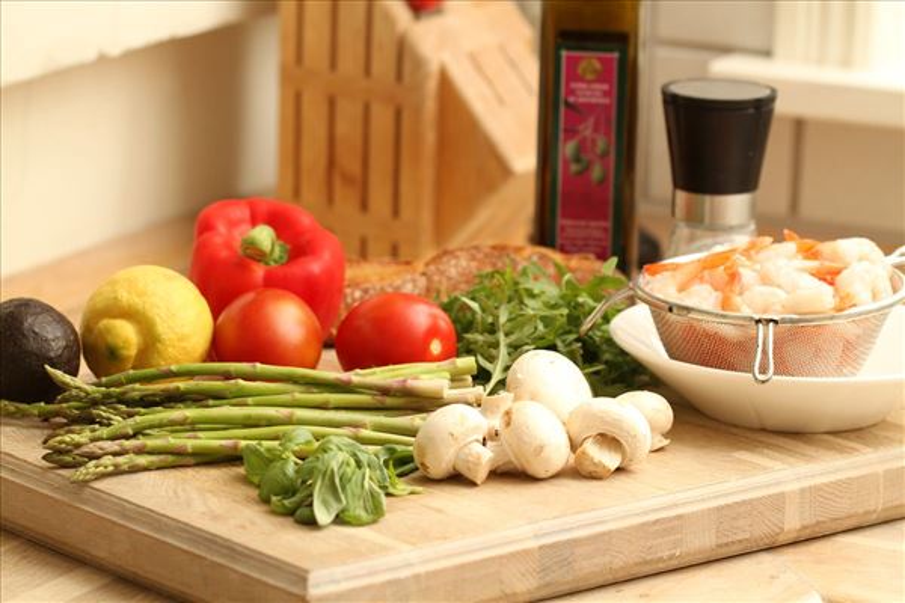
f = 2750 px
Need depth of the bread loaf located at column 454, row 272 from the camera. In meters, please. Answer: 1.801 m from the camera.
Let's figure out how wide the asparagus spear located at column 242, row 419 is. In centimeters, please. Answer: Approximately 1.1 cm.
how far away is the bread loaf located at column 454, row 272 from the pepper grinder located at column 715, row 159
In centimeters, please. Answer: Somewhere around 18.8 cm.
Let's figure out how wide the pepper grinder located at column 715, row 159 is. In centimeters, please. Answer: I'd put it at 5.9 cm.
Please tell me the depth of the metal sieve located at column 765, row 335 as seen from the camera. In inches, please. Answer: About 60.5 in from the camera.
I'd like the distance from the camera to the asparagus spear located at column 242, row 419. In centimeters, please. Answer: It's 152.6 cm away.
